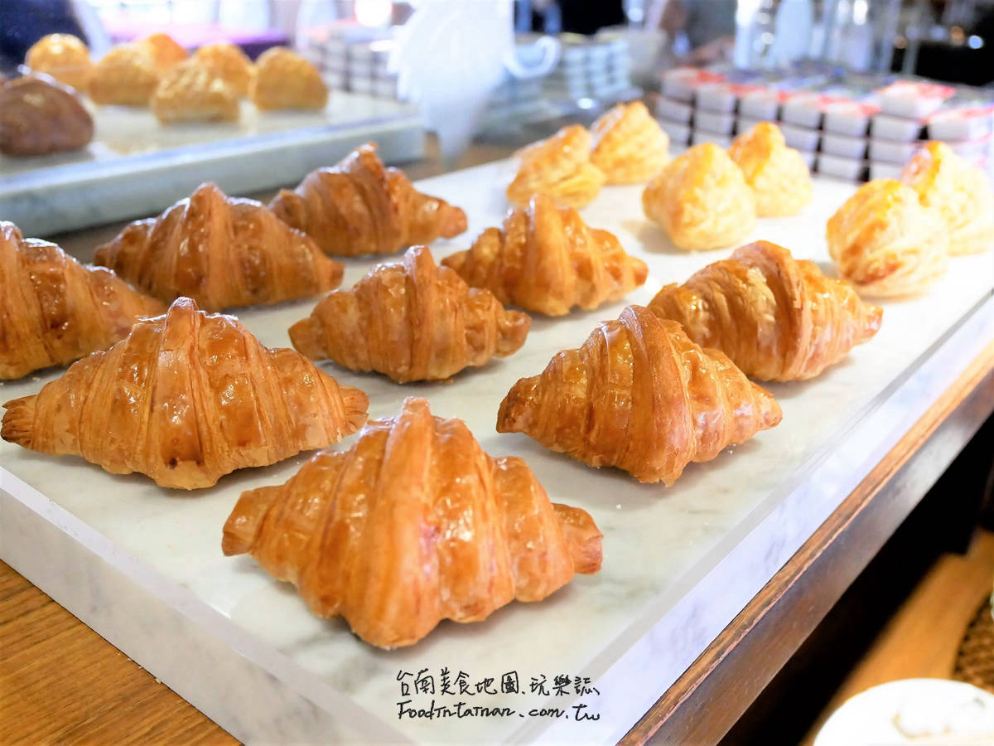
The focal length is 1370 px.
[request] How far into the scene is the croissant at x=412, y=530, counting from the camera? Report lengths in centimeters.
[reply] 46.8
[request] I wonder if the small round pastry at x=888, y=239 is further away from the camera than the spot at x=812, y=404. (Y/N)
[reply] Y
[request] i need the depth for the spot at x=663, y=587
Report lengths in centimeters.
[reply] 50.6
